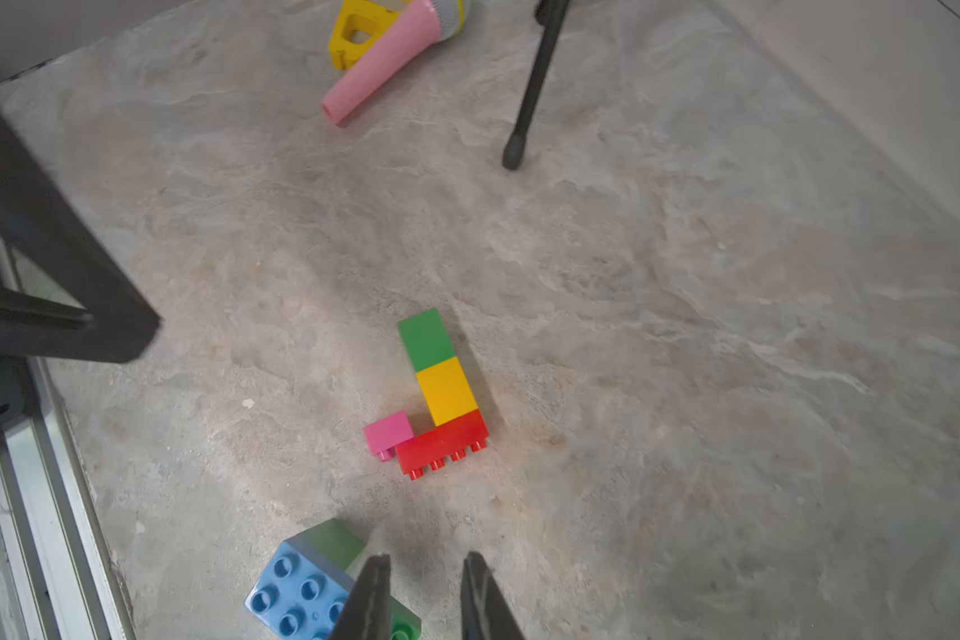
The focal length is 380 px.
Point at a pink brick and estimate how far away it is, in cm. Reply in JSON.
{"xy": [388, 433], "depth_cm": 26.0}
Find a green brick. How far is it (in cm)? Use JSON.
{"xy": [426, 340], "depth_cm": 27.6}
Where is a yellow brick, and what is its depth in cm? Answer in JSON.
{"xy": [445, 391], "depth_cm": 26.6}
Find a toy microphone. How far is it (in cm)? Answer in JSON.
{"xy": [390, 52], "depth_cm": 36.4}
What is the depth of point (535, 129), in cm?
37.7
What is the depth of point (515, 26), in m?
0.418
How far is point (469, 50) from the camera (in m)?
0.409
